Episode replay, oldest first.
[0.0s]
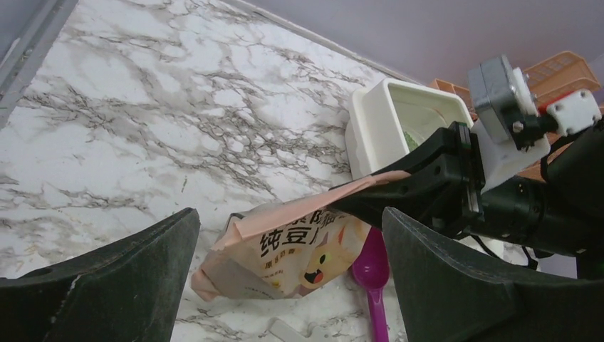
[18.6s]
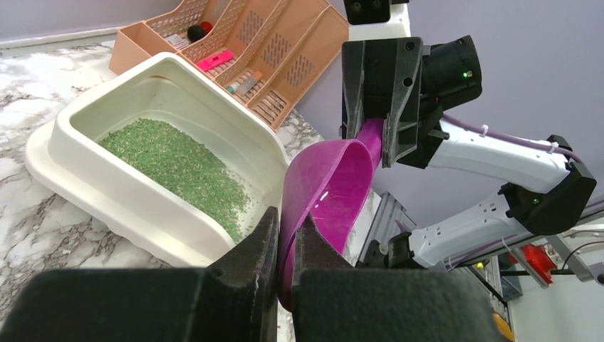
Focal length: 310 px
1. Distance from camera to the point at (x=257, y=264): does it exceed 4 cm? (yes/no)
yes
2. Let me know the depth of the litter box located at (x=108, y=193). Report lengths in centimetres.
roughly 37.5 cm
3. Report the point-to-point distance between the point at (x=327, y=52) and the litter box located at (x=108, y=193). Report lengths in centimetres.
roughly 58.8 cm
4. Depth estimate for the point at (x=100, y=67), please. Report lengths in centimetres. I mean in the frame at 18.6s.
roughly 57.2 cm
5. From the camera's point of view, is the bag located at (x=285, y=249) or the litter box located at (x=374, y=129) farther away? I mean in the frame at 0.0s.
the litter box
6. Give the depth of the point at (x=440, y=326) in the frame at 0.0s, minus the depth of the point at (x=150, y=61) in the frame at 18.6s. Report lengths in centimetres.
-37.5 cm
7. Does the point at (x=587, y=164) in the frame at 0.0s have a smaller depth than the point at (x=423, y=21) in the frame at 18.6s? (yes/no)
yes
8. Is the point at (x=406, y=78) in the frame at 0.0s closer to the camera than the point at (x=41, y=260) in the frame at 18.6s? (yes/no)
no
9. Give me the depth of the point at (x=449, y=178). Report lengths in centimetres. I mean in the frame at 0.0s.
roughly 20.9 cm
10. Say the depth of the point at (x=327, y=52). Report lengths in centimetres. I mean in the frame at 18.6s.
roughly 76.3 cm
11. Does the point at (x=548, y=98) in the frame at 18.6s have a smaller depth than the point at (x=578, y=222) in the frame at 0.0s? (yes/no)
no
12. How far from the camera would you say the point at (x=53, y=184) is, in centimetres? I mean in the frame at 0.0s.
roughly 37.9 cm
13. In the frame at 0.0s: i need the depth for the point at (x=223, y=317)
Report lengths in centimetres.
roughly 40.6 cm
